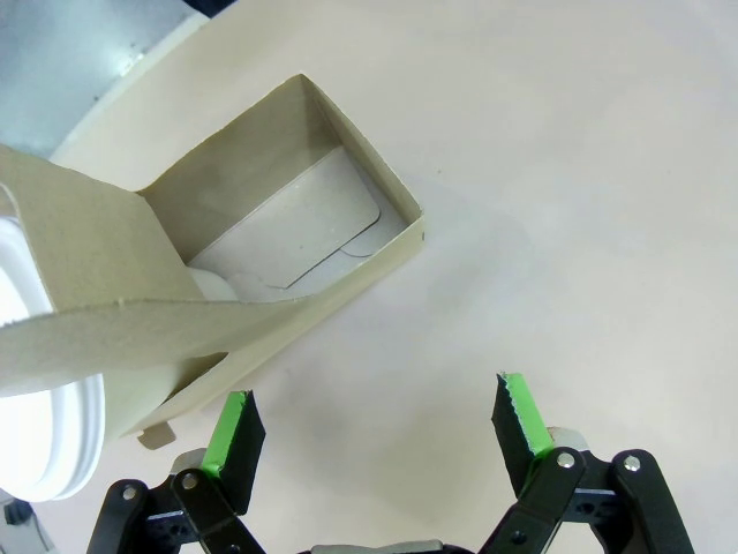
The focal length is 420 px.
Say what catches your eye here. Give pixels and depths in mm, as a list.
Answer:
- carrier (288, 230): 254 mm

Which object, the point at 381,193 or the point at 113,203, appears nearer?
the point at 113,203

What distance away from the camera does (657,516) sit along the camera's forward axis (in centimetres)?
6.4

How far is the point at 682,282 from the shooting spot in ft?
0.700

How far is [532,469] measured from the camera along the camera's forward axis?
0.093 m

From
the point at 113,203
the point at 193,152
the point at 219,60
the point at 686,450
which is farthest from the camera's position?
the point at 219,60

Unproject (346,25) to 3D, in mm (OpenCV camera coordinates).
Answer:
(-16, -184, 261)

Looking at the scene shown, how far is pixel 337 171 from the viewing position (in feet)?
0.828

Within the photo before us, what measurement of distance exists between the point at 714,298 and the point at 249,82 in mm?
354

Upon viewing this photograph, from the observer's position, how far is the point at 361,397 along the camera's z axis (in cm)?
23.9

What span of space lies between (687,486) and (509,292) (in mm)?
193

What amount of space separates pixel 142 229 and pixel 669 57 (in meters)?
0.362

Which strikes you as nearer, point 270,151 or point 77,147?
point 270,151

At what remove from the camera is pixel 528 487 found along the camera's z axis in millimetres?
80

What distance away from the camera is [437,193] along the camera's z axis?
242 mm

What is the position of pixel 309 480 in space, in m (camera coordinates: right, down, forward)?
(-0.037, 0.123, 0.239)

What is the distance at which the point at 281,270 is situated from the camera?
252 mm

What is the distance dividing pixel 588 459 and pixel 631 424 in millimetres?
167
